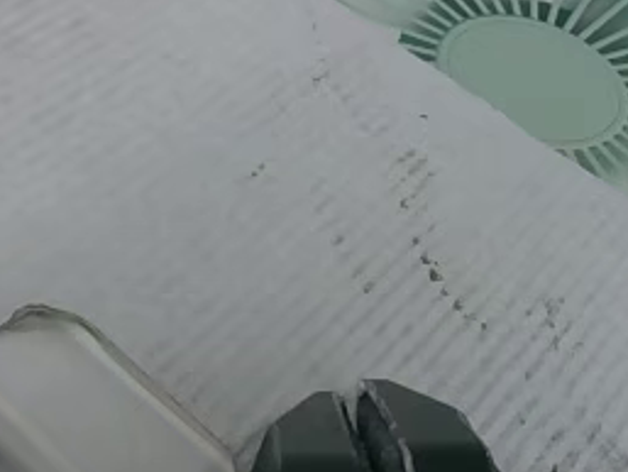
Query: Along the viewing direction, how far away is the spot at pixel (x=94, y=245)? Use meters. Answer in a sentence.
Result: The spot at pixel (x=94, y=245) appears at a camera distance of 0.112 meters.
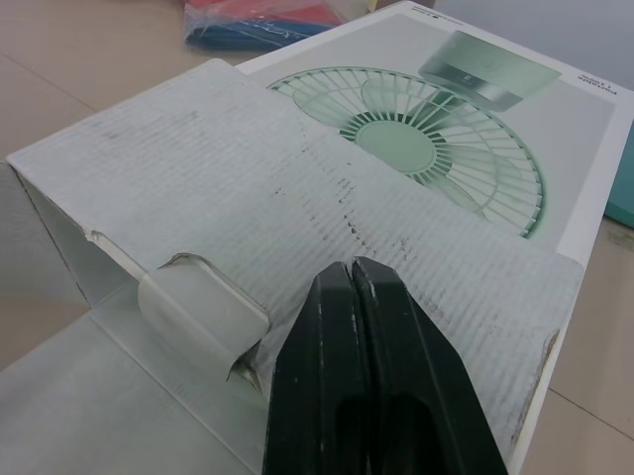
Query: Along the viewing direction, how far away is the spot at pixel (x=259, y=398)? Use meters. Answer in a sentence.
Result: The spot at pixel (x=259, y=398) appears at a camera distance of 0.088 meters.
